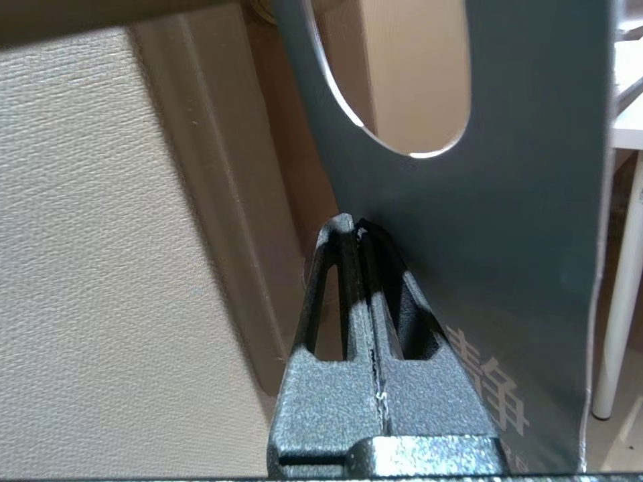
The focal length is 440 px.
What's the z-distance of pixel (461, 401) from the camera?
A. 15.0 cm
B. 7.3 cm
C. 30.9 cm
B
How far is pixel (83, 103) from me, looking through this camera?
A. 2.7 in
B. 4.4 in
B
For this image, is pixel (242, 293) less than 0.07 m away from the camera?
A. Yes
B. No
B
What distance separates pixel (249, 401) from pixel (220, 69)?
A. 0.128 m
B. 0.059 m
A
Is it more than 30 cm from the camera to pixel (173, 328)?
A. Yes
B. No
B
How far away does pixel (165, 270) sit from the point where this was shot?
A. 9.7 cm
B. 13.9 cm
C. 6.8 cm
B
